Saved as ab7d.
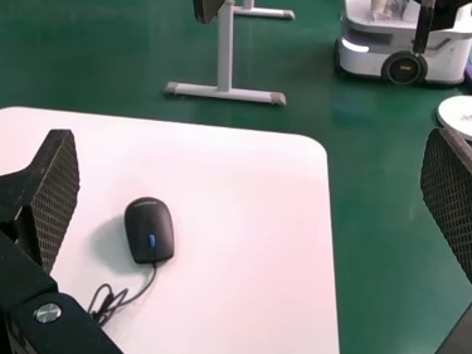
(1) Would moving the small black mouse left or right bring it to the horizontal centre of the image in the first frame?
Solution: Right
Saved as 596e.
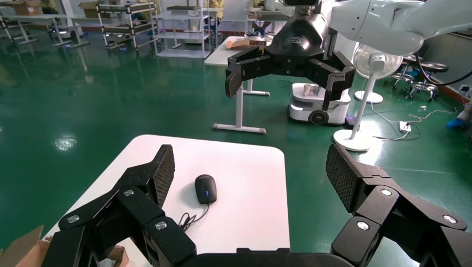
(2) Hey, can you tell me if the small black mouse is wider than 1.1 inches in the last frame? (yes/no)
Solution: Yes
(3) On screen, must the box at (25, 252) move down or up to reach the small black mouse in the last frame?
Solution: Up
